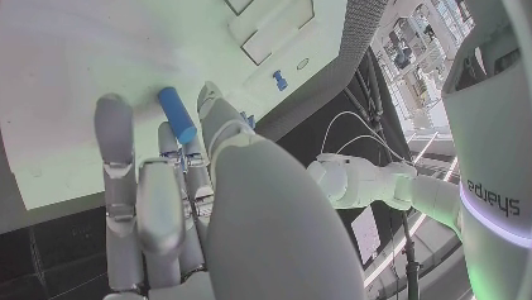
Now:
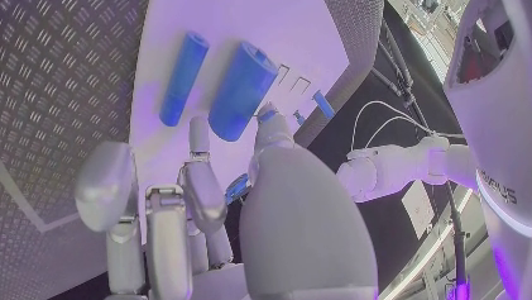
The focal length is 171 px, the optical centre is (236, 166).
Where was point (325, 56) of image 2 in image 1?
[328, 13]
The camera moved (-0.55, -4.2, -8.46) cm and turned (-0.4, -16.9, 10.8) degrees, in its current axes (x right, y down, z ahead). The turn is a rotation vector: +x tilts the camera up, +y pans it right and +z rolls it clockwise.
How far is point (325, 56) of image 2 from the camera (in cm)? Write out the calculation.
In image 1: (328, 13)
Lens distortion: too large to triangulate
Depth by eye ≈ 20.2 cm
